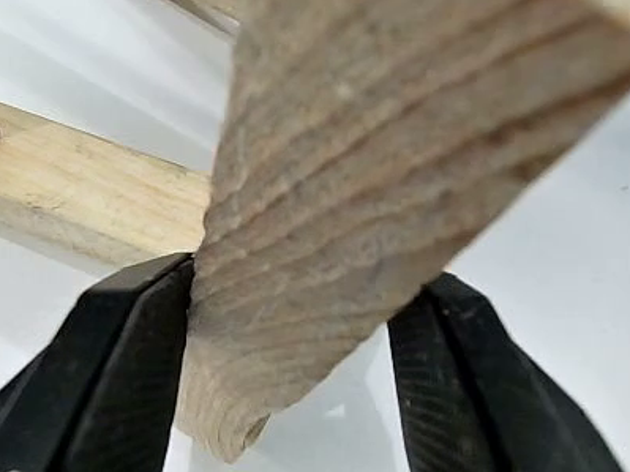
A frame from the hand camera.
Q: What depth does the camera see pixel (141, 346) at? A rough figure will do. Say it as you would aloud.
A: Seven centimetres
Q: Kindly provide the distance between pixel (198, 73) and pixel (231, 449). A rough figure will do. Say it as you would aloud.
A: Twenty centimetres
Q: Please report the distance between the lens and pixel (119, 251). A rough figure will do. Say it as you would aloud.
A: Sixteen centimetres
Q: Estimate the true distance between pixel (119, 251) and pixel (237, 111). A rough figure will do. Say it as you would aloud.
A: Eleven centimetres
